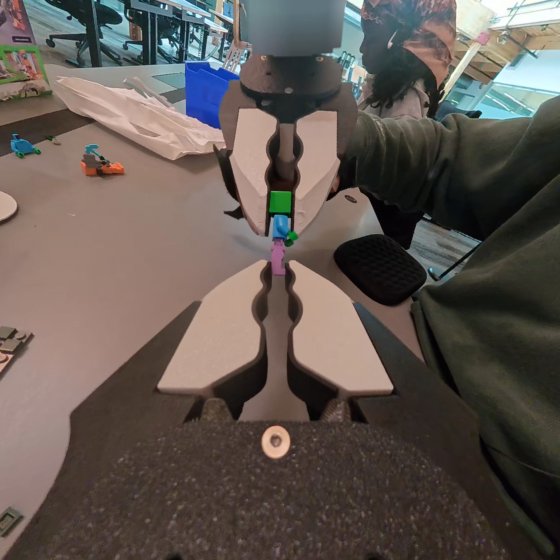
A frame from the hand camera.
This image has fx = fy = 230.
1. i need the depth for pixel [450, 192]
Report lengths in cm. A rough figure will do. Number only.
32
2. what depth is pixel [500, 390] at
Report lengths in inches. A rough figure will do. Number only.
8
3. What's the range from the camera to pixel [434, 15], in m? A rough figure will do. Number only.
0.61
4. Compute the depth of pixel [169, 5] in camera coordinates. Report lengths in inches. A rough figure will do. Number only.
107
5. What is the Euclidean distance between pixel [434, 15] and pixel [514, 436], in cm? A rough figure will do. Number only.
95
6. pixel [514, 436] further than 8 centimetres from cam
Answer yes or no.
yes
